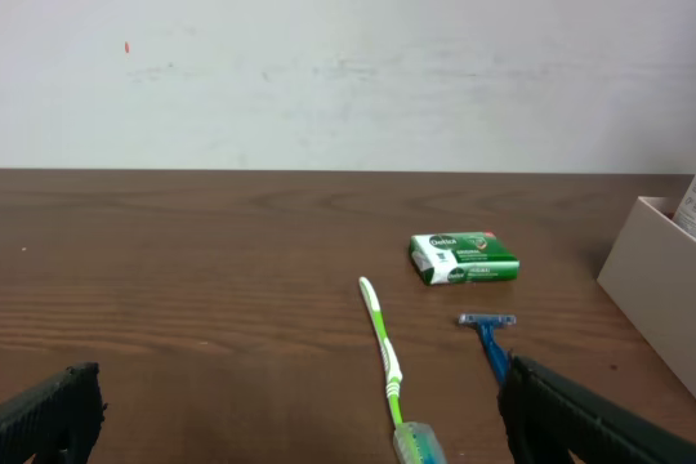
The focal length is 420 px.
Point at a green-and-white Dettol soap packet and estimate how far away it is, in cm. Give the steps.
Pixel: (465, 257)
Edges: (413, 260), (512, 254)
Apparent span = sqrt((512 - 413)**2 + (260 - 254)**2) = 99 px
Physical span ~ 9.3 cm
Depth = focal length * physical span / apparent span = 420 * 9.3 / 99 = 39.5 cm
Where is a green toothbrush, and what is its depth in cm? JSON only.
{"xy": [420, 438], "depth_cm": 24.9}
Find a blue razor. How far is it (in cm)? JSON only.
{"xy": [483, 322], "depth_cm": 33.9}
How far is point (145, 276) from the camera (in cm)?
39.6
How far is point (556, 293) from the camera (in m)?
0.387
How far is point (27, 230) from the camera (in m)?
0.464
